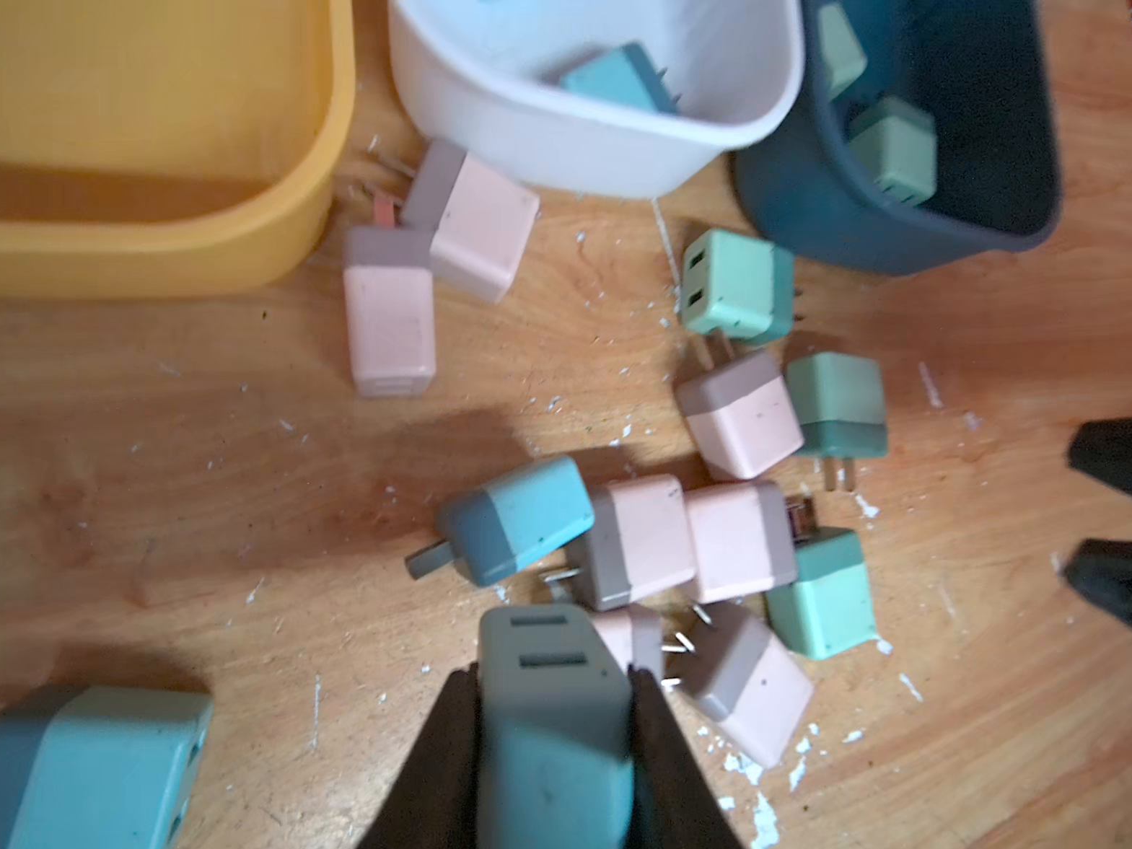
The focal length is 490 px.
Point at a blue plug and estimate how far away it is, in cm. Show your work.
Position in the image: (550, 758)
Endpoints: (482, 734), (630, 734)
Size in the image = 630 − 482 = 148 px
Physical size ≈ 2.3 cm
Distance from the camera = focal length × physical size ÷ size in the image = 490 × 2.3 ÷ 148 = 7.6 cm
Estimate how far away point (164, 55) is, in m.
0.173
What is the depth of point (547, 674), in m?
0.080
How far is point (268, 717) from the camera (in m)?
0.159
